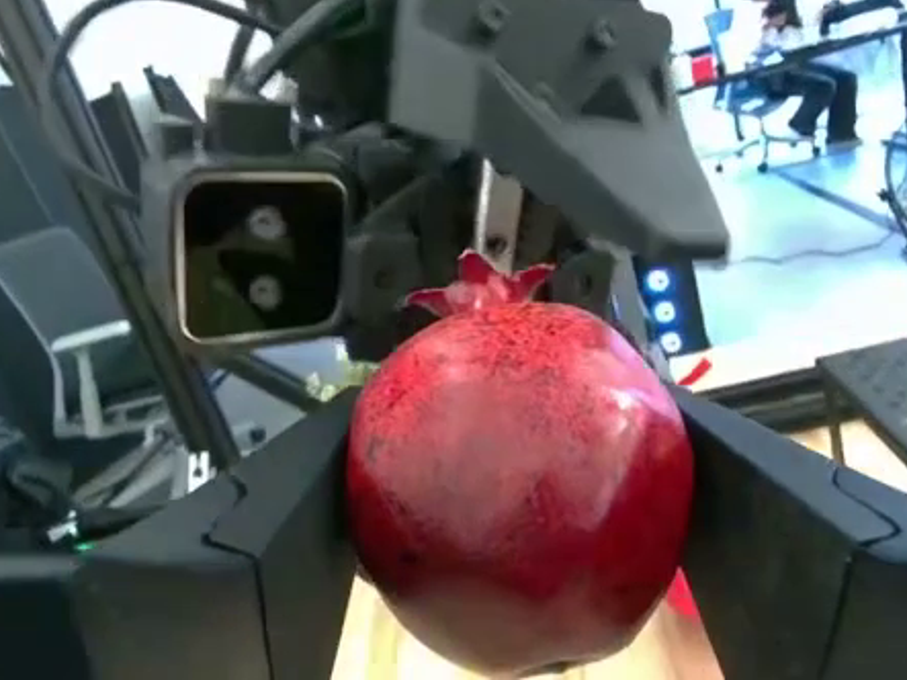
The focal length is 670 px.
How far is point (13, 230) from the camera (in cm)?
259.3
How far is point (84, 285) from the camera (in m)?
2.270
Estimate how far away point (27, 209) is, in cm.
266.4
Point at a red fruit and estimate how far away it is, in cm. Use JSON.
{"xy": [525, 461], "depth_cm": 7.2}
